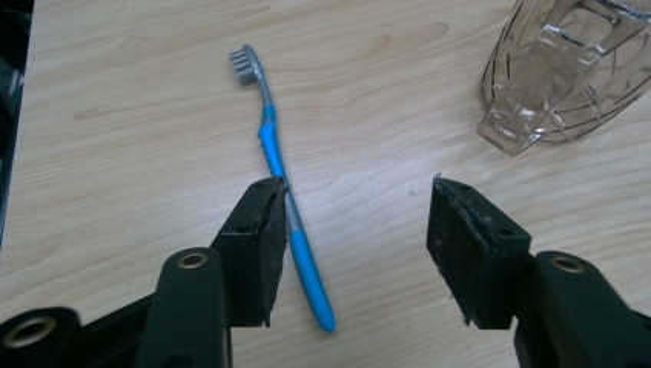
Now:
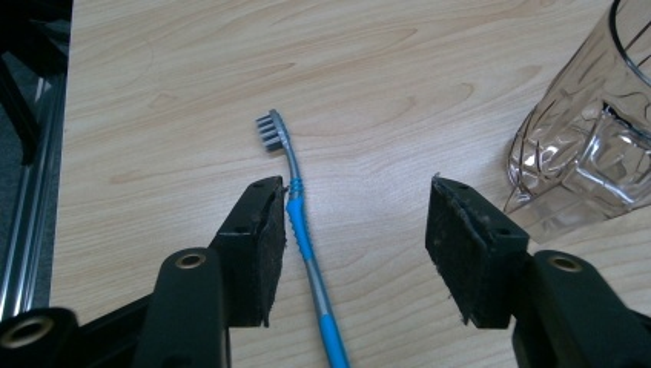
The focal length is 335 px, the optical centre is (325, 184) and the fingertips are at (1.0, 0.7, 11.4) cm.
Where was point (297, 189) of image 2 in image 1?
[269, 115]
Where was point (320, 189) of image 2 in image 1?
[294, 118]
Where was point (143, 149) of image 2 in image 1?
[111, 86]
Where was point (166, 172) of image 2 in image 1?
[134, 107]
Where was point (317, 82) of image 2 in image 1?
[292, 22]
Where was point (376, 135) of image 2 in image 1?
[352, 70]
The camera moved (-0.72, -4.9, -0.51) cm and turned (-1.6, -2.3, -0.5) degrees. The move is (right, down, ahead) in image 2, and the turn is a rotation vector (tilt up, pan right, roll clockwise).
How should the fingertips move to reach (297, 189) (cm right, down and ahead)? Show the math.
Same point in image 1: (269, 115)
Lens distortion: small
Without the rotation = (269, 115) rotated by (1.6, 2.3, 0.5) degrees = (283, 105)
Parallax in y = 105 − 189 = -84 px
Pixels from centre = 105 − 184 = -79 px
Depth = (focal length × move down − pixels from centre × move ahead) / parallax = (335 × (-4.9) − (-79) × (-0.51)) / (-84) = (-1641.5 − 40.29) / (-84) = -1681.79 / (-84) = 20.0 cm
Right of the camera = (x − centre x) × depth / focal length = (297 − 325) × 20.0 / 335 = -1.7 cm
Down from the camera = (y − centre y) × depth / focal length = (189 − 184) × 20.0 / 335 = 0.3 cm
From the fingertips = (right, down, depth) − fingertips = (-1.7, 0.3, 20.0) − (1.0, 0.7, 11.4) = (-2.7, -0.4, 8.6) cm
If I closed now, would that point be between the fingertips? no
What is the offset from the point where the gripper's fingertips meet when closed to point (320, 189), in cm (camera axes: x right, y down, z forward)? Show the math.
Same point in image 1: (294, 118)
Lens distortion: small
Without the rotation = (294, 118) rotated by (1.6, 2.3, 0.5) degrees = (308, 108)
Parallax in y = 108 − 189 = -81 px
Pixels from centre = 108 − 184 = -76 px
Depth = (focal length × move down − pixels from centre × move ahead) / parallax = (335 × (-4.9) − (-76) × (-0.51)) / (-81) = (-1641.5 − 38.76) / (-81) = -1680.26 / (-81) = 20.7 cm
Right of the camera = (x − centre x) × depth / focal length = (320 − 325) × 20.7 / 335 = -0.3 cm
Down from the camera = (y − centre y) × depth / focal length = (189 − 184) × 20.7 / 335 = 0.3 cm
From the fingertips = (right, down, depth) − fingertips = (-0.3, 0.3, 20.7) − (1.0, 0.7, 11.4) = (-1.3, -0.4, 9.3) cm
If I closed now, would that point be between the fingertips? no
